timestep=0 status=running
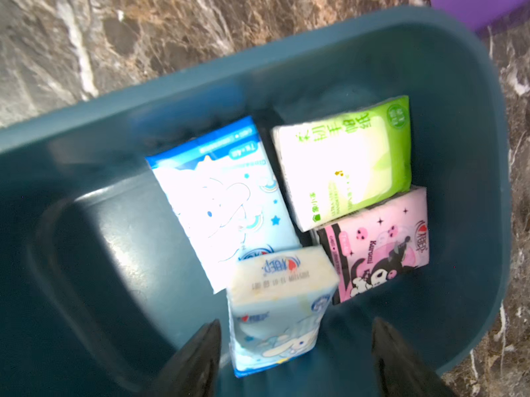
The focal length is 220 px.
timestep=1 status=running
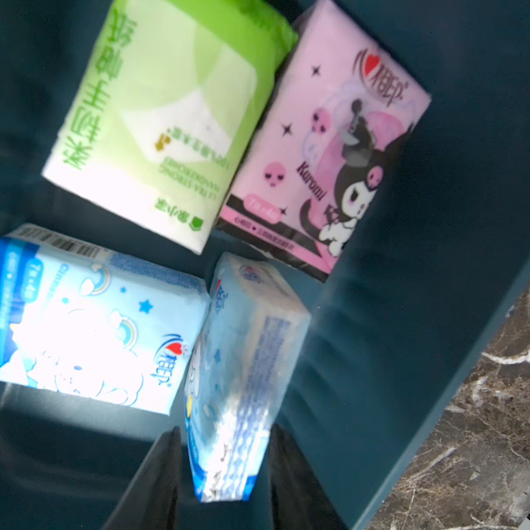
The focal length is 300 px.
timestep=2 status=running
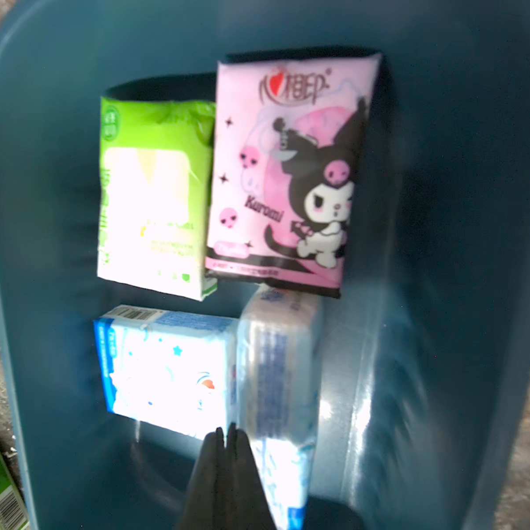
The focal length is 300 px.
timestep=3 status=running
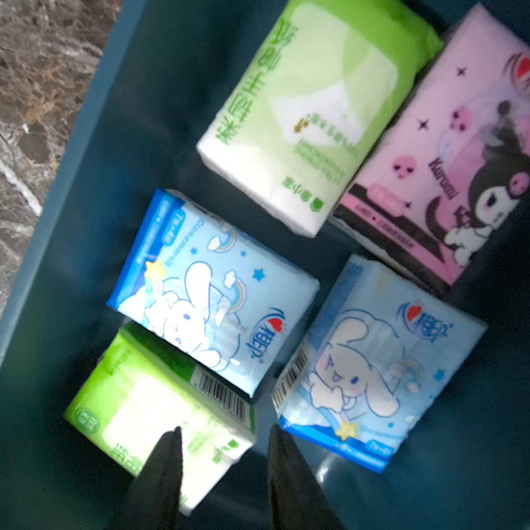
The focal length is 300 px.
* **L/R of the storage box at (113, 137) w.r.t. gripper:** left
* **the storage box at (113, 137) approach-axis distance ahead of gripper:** 2.8cm
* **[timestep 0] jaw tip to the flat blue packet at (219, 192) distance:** 6.8cm
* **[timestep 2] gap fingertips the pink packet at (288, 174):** 8.4cm
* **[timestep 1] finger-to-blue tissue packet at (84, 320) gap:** 6.0cm
